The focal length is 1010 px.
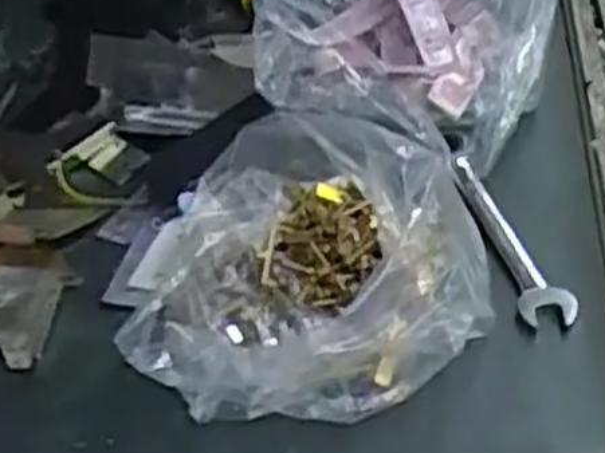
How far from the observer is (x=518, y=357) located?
21.76 inches

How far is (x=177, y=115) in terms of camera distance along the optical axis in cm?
76.7

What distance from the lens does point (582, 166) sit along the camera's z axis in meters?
0.683

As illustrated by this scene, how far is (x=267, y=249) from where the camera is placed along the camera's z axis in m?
0.582

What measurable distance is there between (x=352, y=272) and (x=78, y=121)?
0.952 ft

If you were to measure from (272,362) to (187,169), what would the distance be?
8.54 inches

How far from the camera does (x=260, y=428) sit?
53.0cm

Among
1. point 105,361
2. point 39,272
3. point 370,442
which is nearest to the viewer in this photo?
point 370,442

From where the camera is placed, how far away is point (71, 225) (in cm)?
69.3

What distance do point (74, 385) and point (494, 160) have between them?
0.305 metres

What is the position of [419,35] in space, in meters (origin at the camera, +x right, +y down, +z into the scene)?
(0.082, -0.134, 0.702)

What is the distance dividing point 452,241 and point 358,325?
86mm

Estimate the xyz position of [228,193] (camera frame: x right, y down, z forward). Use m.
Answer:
(-0.045, -0.021, 0.639)

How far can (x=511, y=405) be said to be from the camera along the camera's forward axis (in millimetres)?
520

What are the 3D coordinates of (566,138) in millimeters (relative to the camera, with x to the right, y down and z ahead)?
(187, -62, 702)

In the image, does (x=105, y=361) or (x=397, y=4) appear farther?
(x=397, y=4)

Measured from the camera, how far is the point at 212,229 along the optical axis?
59.5 cm

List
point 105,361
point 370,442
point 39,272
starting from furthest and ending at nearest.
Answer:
point 39,272, point 105,361, point 370,442

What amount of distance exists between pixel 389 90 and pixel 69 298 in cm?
24.9

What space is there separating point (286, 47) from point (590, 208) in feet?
0.811

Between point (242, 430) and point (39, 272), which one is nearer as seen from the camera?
point (242, 430)

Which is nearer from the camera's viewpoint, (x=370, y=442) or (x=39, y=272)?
(x=370, y=442)

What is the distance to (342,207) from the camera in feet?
1.987
